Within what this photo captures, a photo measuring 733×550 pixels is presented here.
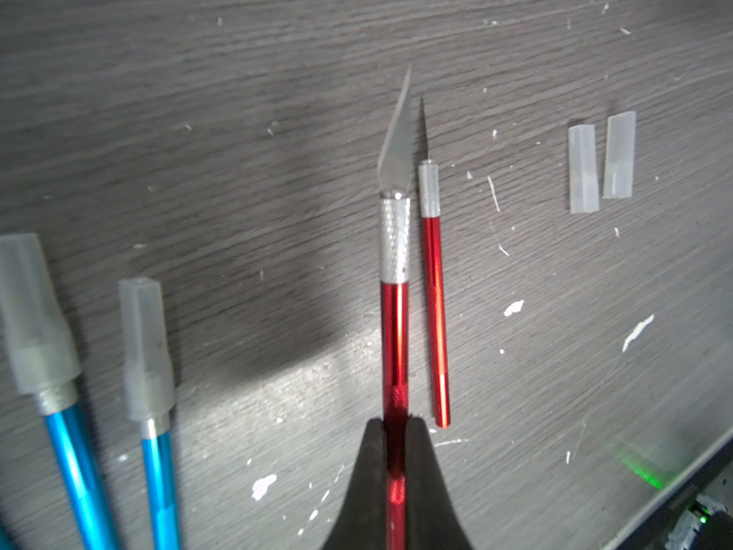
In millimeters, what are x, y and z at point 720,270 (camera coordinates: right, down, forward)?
(268, -3, 212)

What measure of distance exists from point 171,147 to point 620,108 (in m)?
0.208

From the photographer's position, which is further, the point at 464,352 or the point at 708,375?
the point at 708,375

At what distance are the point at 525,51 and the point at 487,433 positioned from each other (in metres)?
0.177

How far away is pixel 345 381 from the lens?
0.132 meters

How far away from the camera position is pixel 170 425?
0.377 feet

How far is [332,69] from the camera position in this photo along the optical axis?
0.349 ft

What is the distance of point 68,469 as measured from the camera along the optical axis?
0.103 metres

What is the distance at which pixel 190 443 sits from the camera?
11.8 cm

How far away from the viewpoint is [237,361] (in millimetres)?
117

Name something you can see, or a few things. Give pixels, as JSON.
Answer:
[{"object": "red carving knife", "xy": [394, 333]}]

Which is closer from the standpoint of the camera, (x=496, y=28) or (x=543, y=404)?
(x=496, y=28)

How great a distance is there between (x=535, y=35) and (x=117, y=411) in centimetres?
21.2

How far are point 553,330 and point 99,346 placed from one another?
7.85 inches

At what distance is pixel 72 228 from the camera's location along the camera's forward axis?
3.76 inches

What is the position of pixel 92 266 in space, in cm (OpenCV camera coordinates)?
(-8.2, -0.3, 9.9)

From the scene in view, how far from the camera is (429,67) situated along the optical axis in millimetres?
117
